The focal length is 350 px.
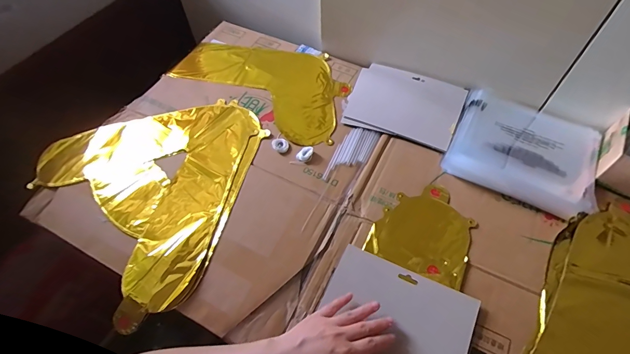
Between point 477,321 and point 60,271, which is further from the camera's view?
point 60,271

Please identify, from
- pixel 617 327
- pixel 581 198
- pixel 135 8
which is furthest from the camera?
pixel 135 8

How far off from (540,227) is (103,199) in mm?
715

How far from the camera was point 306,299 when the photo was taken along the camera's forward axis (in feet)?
1.670

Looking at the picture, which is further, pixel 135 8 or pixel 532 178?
pixel 135 8

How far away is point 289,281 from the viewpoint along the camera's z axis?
0.521m

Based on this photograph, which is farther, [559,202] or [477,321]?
[559,202]

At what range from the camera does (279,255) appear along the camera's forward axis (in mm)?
541

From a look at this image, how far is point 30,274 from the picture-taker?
1.087 meters

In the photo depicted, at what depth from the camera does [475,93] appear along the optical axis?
699 mm

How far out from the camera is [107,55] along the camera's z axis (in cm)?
110.3

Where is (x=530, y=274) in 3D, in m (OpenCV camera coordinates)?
(0.310, 0.140, 0.510)

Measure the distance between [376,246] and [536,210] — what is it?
27.2cm

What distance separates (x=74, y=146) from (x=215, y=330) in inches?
17.94

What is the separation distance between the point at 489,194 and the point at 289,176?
33.9 cm

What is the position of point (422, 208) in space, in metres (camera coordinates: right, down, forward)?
(0.173, 0.052, 0.573)

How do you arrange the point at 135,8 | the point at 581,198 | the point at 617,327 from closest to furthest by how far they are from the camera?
the point at 617,327
the point at 581,198
the point at 135,8

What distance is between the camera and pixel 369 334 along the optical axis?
1.455 feet

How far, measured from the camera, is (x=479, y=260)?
1.721 feet

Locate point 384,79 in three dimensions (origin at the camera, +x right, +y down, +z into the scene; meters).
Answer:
(0.146, -0.204, 0.745)

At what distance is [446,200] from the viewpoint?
584mm

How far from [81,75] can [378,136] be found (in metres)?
0.942

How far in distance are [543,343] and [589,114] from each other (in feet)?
1.508
